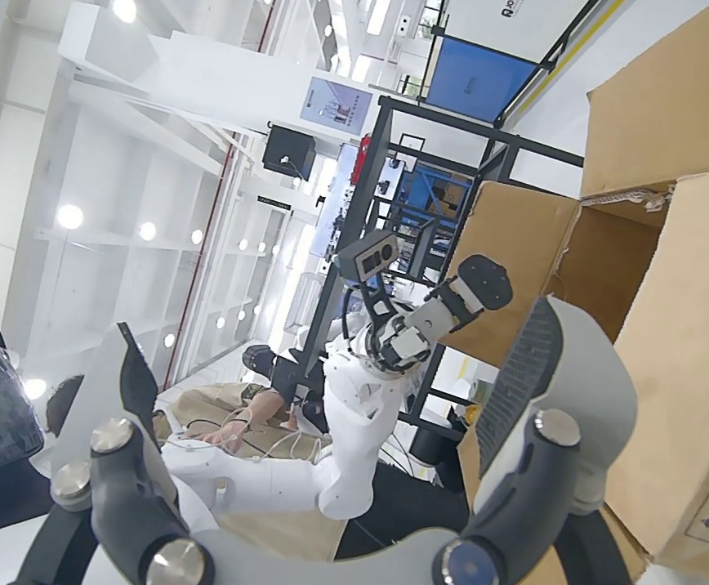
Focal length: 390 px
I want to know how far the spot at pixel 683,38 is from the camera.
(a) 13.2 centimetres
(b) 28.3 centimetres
(b) 28.3 centimetres
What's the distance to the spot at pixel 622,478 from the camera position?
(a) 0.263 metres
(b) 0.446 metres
(a) 0.263 metres
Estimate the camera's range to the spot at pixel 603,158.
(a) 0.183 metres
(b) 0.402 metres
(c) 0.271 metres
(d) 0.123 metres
(b) 0.402 metres
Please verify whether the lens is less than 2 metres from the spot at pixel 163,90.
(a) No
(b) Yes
(a) No
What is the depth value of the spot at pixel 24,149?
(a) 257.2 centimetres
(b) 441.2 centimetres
(a) 257.2 centimetres
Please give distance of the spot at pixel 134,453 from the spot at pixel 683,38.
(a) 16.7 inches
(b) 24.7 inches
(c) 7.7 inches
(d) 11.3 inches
(a) 16.7 inches
